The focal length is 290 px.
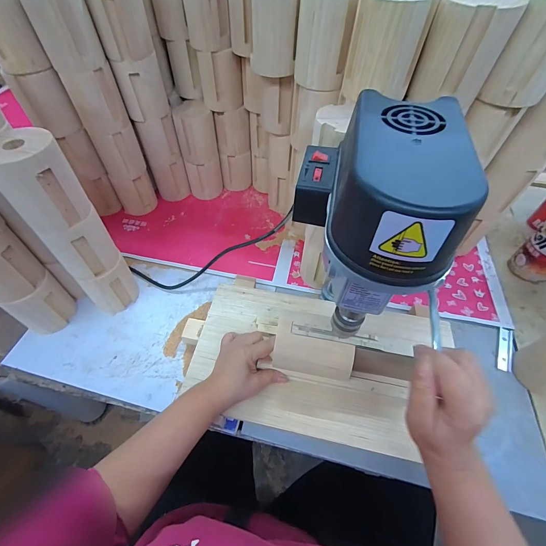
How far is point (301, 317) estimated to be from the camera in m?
0.387

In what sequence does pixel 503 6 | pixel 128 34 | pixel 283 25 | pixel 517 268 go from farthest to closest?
pixel 517 268 > pixel 128 34 > pixel 283 25 > pixel 503 6

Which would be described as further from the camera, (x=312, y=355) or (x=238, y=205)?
(x=238, y=205)

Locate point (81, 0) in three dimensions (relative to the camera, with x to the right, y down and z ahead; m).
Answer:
(-0.276, -0.391, 0.400)

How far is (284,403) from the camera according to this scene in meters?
0.401

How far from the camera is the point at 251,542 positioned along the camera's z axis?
24.3 centimetres

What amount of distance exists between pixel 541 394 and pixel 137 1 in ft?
2.731

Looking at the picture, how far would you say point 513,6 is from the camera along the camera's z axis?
0.301 m

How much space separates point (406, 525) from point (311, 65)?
69.6 centimetres

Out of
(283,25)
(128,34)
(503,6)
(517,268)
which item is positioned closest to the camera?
(503,6)

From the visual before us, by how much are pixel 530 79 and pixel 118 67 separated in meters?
0.581

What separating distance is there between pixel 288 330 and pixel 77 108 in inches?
20.71

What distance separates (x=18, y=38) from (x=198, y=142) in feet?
0.965

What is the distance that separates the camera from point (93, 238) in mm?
401

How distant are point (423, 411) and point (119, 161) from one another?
24.43 inches

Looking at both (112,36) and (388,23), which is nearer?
(388,23)

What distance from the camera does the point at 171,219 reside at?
66.3cm

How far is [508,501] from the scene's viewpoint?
1.268 ft

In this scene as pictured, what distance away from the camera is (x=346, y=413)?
0.398m

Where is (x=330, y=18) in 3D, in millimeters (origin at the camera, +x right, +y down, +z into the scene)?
(65, -296, 344)

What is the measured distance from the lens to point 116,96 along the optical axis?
49.8 centimetres

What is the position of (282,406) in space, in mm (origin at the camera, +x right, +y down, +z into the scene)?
(11, 182, 399)

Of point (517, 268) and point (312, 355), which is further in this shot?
point (517, 268)
